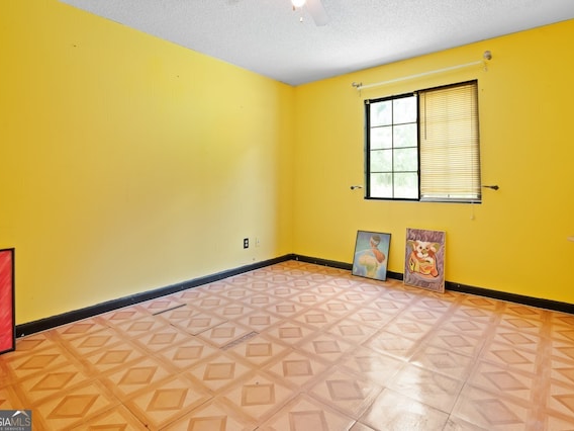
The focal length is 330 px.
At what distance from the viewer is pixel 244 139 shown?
4209mm

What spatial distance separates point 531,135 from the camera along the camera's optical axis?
9.98ft

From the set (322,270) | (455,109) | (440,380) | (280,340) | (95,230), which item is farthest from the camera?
(322,270)

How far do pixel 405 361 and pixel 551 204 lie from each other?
2.13 m

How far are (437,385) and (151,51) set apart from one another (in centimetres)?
366

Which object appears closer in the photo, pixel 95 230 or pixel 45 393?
pixel 45 393

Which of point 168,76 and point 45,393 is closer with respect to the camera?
point 45,393

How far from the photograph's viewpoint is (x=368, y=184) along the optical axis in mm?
4257

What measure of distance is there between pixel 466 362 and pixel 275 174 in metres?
3.29

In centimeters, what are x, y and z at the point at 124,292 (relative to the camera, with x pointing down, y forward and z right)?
(74, 314, -154)

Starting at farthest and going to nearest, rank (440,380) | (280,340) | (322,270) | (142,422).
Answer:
(322,270) > (280,340) > (440,380) > (142,422)

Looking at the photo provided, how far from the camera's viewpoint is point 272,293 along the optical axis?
11.5 feet

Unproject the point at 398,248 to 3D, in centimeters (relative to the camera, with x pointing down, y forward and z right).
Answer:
(40, 397, 136)

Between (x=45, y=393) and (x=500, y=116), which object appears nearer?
(x=45, y=393)

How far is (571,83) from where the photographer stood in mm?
2842

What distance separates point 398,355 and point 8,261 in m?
2.85

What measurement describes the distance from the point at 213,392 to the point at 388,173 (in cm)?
320

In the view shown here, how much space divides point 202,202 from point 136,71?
1.45 metres

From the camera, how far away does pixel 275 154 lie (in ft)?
15.3

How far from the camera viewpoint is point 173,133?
344cm

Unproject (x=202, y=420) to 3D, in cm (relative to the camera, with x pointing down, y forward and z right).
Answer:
(101, 161, -41)

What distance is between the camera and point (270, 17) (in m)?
2.88

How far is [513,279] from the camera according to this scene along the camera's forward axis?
3199 millimetres
